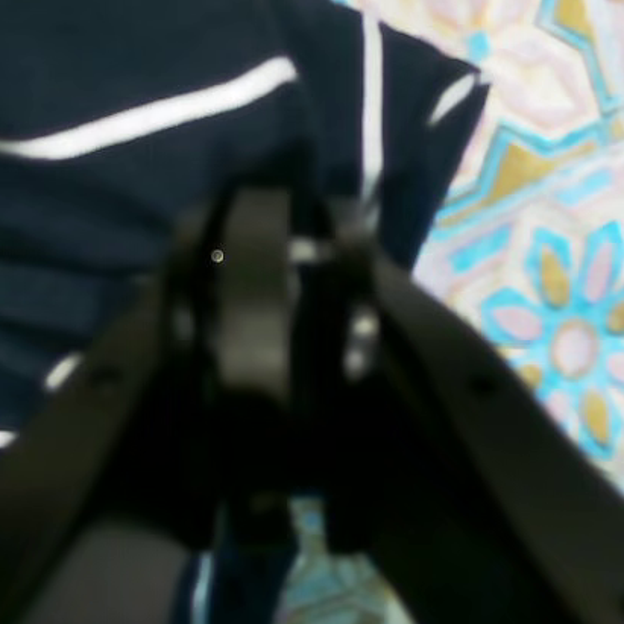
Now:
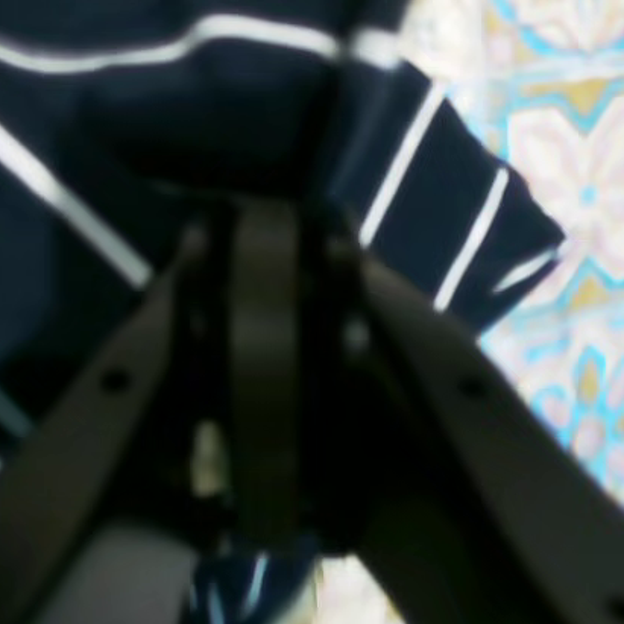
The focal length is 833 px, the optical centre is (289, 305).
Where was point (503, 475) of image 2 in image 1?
on the gripper
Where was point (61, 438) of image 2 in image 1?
on the gripper
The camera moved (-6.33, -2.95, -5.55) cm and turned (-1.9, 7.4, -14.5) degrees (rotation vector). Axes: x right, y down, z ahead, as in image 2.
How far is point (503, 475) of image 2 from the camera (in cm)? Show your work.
Same point in image 1: it moves with the camera, so can't triangulate
Depth by eye ≈ 7.1 cm
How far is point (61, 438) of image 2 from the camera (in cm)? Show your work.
Same point in image 1: it moves with the camera, so can't triangulate
Depth by eye ≈ 7.7 cm
